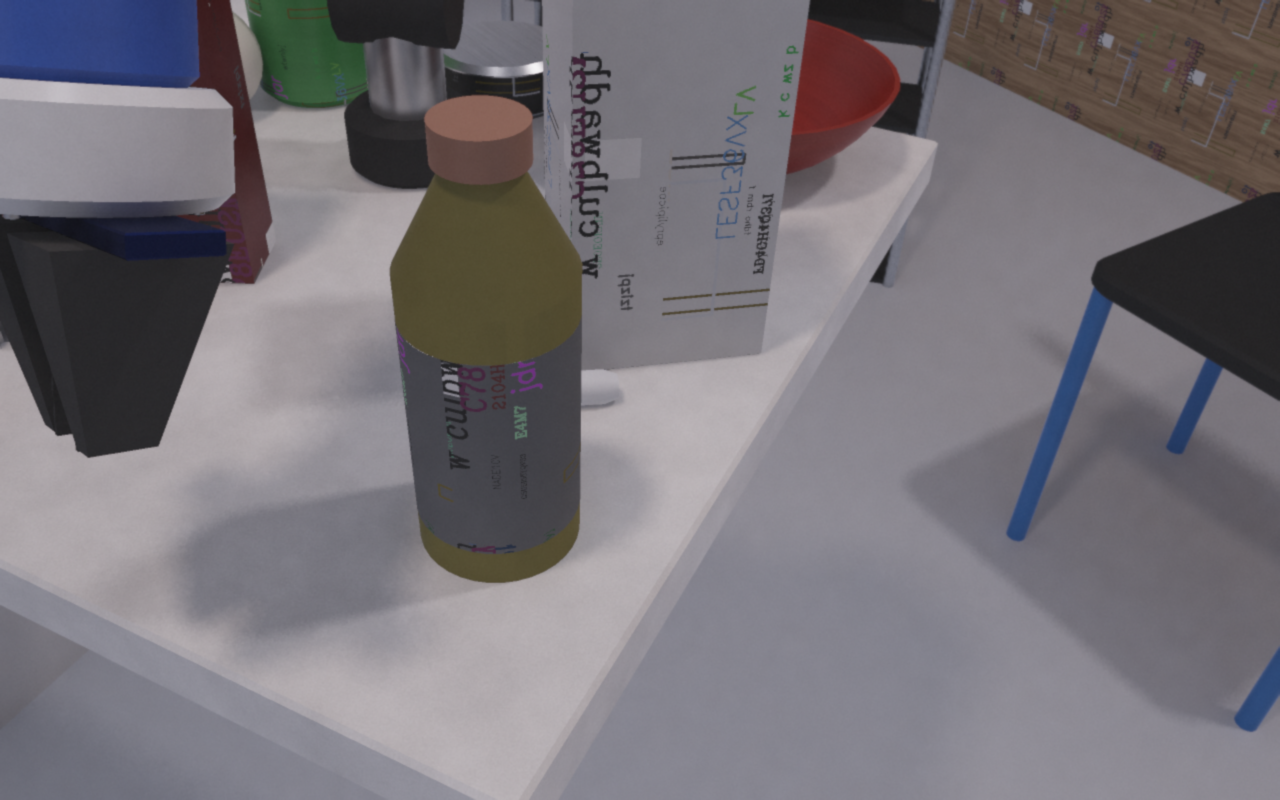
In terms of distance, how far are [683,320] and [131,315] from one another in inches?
10.05

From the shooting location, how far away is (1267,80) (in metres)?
2.346

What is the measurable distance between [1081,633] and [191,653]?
1.368m

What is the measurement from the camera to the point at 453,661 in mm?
359

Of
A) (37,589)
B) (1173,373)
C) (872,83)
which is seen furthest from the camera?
(1173,373)

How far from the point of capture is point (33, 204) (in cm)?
24.7

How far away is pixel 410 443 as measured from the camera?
1.211 ft

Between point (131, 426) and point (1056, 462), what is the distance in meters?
1.676

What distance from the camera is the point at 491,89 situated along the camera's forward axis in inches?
25.88

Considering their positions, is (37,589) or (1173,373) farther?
(1173,373)

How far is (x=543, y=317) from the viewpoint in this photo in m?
0.323

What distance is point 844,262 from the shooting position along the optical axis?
56.3 cm

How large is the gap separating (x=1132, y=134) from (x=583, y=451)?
2.611 meters

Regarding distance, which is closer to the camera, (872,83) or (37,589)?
(37,589)

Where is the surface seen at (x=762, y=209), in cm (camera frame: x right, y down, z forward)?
(5.0, -7.8, 44.9)

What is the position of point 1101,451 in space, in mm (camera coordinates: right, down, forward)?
(749, 84, 1780)

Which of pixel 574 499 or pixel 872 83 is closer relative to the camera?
pixel 574 499

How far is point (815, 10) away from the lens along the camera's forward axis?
1.940 meters

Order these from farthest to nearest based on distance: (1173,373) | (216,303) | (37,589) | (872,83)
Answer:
1. (1173,373)
2. (872,83)
3. (216,303)
4. (37,589)

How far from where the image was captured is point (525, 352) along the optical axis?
0.326 m

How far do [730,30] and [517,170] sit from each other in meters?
0.133

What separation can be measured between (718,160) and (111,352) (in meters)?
0.243

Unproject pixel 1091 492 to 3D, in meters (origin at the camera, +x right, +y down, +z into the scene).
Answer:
(0.701, 0.144, 1.702)
